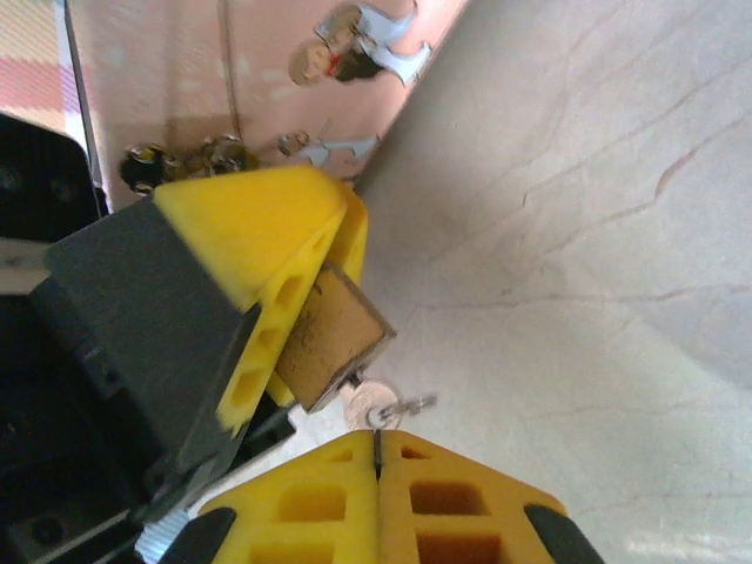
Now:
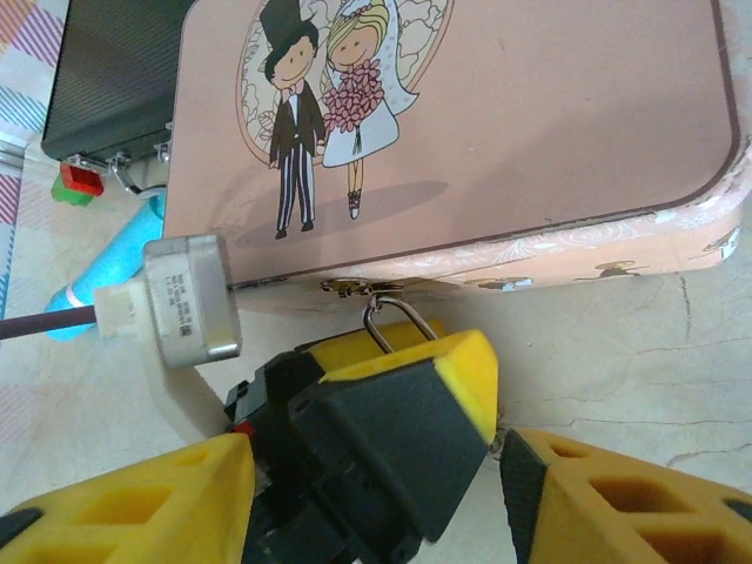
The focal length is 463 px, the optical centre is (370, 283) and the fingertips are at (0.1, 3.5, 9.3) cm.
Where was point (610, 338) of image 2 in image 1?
[533, 54]
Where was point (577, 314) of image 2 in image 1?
[489, 48]
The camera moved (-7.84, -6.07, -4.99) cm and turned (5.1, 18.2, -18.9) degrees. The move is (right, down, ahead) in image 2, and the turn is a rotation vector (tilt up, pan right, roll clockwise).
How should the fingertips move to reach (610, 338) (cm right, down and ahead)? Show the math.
In image 1: (533, 54)
Lens distortion: small
Without the rotation = (533, 54) rotated by (-5.1, -18.2, 18.9) degrees = (430, 152)
Parallax in y = 152 − 338 = -186 px
Pixels from centre = 152 − 283 = -131 px
Depth = (focal length × move down − pixels from centre × move ahead) / parallax = (463 × (-6.07) − (-131) × (-4.99)) / (-186) = (-2810.41 − 653.69) / (-186) = -3464.1 / (-186) = 18.6 cm
Right of the camera = (x − centre x) × depth / focal length = (610 − 370) × 18.6 / 463 = 9.6 cm
Down from the camera = (y − centre y) × depth / focal length = (338 − 283) × 18.6 / 463 = 2.2 cm
From the fingertips = (right, down, depth) − fingertips = (9.6, 2.2, 18.6) − (0.1, 3.5, 9.3) = (9.5, -1.3, 9.3) cm
Would closing now pinch that exact spot? no
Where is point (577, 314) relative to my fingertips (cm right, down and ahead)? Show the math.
In image 1: (489, 48)
Lens distortion: small
Without the rotation = (489, 48) rotated by (-5.1, -18.2, 18.9) degrees = (397, 131)
Parallax in y = 131 − 314 = -183 px
Pixels from centre = 131 − 283 = -152 px
Depth = (focal length × move down − pixels from centre × move ahead) / parallax = (463 × (-6.07) − (-152) × (-4.99)) / (-183) = (-2810.41 − 758.48) / (-183) = -3568.89 / (-183) = 19.5 cm
Right of the camera = (x − centre x) × depth / focal length = (577 − 370) × 19.5 / 463 = 8.7 cm
Down from the camera = (y − centre y) × depth / focal length = (314 − 283) × 19.5 / 463 = 1.3 cm
From the fingertips = (right, down, depth) − fingertips = (8.7, 1.3, 19.5) − (0.1, 3.5, 9.3) = (8.6, -2.2, 10.2) cm
Would closing now pinch that exact spot? no
